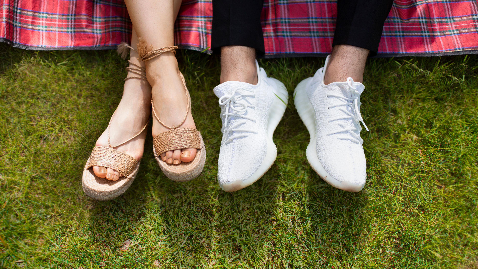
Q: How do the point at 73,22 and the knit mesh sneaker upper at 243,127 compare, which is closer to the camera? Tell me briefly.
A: I'd say the knit mesh sneaker upper at 243,127.
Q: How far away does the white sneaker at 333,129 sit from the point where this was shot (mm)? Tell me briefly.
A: The white sneaker at 333,129 sits about 572 mm away.
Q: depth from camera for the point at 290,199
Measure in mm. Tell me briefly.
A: The camera is 638 mm from the point at 290,199.
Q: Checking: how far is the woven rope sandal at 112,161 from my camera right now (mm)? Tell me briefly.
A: Close to 558 mm.
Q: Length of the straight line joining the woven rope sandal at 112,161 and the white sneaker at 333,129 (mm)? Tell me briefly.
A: Just about 407 mm.
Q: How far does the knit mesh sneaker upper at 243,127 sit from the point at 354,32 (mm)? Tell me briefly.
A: Around 266 mm.
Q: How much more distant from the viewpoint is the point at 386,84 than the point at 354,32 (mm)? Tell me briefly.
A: Looks like 131 mm.
